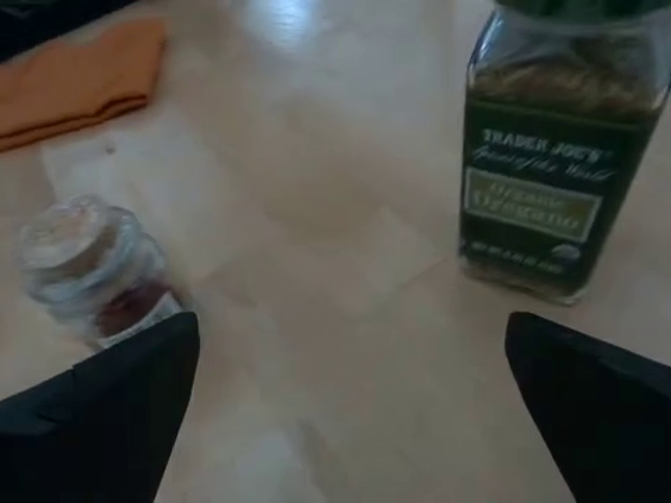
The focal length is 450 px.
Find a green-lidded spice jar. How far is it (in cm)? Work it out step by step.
Pixel: (572, 168)
Opposite edges: (466, 97), (640, 159)
Apparent size = √((640 - 466)² + (159 - 97)²) = 185 px
True size ≈ 4.2 cm
Distance from the camera = focal length · true size / apparent size = 450 · 4.2 / 185 = 10.2 cm
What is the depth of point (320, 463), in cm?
13.9
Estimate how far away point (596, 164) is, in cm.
10.7
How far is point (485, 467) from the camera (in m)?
0.13
